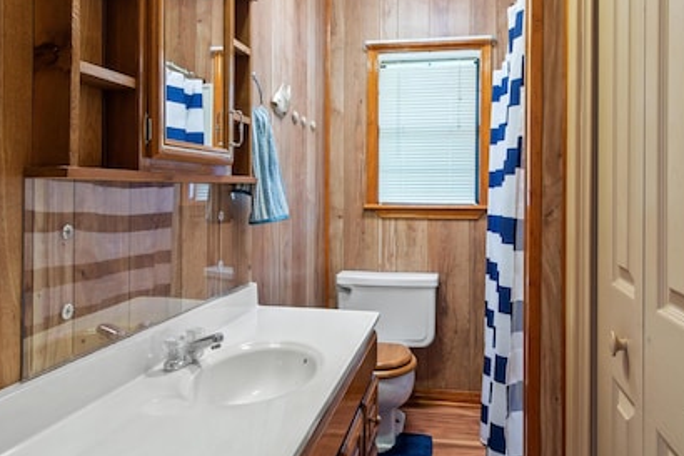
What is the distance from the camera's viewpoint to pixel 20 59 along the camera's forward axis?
930mm

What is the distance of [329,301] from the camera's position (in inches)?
121

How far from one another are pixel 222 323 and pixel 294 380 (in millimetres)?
355

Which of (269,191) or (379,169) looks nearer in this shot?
(269,191)

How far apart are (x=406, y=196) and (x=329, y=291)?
695 millimetres

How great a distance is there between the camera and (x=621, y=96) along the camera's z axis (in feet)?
3.28

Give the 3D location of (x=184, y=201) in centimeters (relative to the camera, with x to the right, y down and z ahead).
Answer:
(-43, -7, 149)

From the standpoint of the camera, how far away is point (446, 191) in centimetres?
297

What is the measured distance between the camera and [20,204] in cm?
94

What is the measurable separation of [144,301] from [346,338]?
54 cm

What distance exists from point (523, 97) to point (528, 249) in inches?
19.5

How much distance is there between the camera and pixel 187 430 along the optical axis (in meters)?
0.96

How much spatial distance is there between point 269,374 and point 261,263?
2.19 ft

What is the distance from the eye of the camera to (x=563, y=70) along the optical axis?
1.30m

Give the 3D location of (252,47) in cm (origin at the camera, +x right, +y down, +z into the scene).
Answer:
(-29, -59, 176)

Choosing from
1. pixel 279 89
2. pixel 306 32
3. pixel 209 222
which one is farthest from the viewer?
pixel 306 32

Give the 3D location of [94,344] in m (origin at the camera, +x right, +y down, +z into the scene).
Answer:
(-0.51, 0.24, 1.13)

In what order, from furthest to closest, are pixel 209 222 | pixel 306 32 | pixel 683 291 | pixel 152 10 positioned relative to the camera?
1. pixel 306 32
2. pixel 209 222
3. pixel 152 10
4. pixel 683 291

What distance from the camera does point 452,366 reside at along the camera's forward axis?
2954 mm

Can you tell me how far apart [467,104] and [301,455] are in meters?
2.42

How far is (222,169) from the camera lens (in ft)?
5.09

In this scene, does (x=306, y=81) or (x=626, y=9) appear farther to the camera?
(x=306, y=81)

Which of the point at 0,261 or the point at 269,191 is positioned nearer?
the point at 0,261
